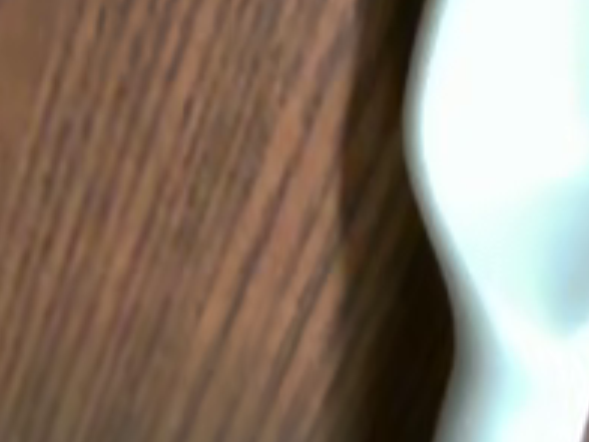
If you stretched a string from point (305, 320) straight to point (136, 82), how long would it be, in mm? The distance is about 26 mm.
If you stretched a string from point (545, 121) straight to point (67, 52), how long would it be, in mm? The distance is about 38 mm.
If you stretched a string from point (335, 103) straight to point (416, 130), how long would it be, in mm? The distance is about 8 mm.
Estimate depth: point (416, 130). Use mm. 78 mm.
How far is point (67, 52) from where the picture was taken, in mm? 77 mm from the camera.
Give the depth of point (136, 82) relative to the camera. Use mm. Maybe 79 mm.
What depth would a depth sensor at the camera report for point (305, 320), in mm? Its depth is about 89 mm.
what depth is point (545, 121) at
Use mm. About 78 mm from the camera.
